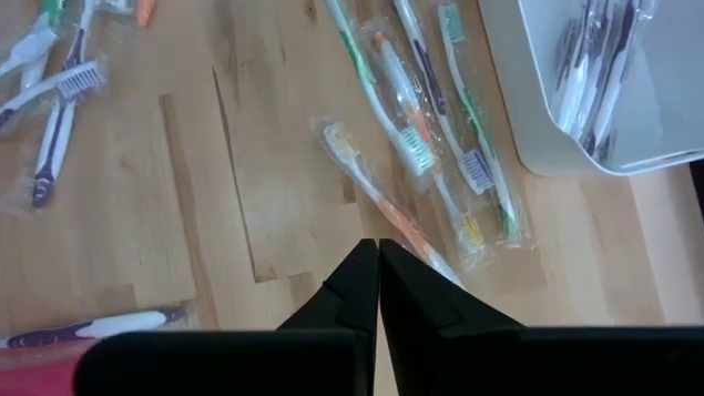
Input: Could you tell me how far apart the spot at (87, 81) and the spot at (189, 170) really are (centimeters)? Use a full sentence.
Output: A string stretched from the spot at (87, 81) to the spot at (189, 170) would measure 9.1cm.
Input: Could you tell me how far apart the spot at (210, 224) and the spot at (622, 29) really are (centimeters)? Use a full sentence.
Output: A string stretched from the spot at (210, 224) to the spot at (622, 29) would measure 31.9cm.
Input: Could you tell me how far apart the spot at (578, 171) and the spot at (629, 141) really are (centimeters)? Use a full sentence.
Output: A string stretched from the spot at (578, 171) to the spot at (629, 141) would measure 9.1cm.
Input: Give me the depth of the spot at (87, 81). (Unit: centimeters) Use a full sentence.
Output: The depth of the spot at (87, 81) is 25.0cm.
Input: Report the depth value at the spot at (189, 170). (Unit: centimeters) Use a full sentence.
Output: From where the picture was taken, the spot at (189, 170) is about 26.8cm away.
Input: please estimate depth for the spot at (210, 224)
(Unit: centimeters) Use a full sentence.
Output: The estimated depth of the spot at (210, 224) from the camera is 26.7cm.
